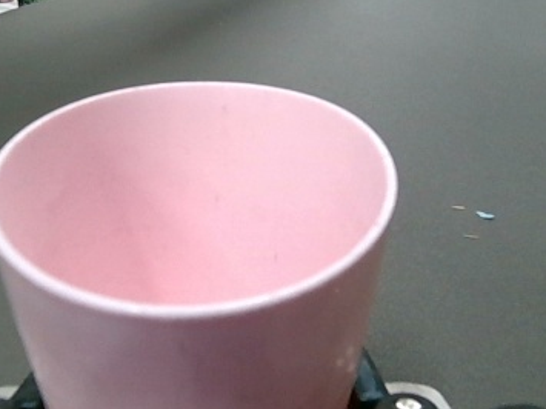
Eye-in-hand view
Input: What's the 3D distance the surface at 417,26 to the surface at 399,303?
Output: 39.9 centimeters.
Input: Farther one, the surface at 151,103 or the surface at 399,303?
Output: The surface at 399,303.
Input: depth from camera for the surface at 417,26
Output: 53.7 centimeters.
Input: camera to the surface at 296,114 distance pls
Output: 12.5 centimeters.
Input: depth of the surface at 499,143
Output: 31.7 centimeters.
Input: From this vantage point, how far off is the surface at 248,217?
Output: 13.8 centimeters.
Input: Depth reading at the surface at 34,262?
Output: 10.4 centimeters.
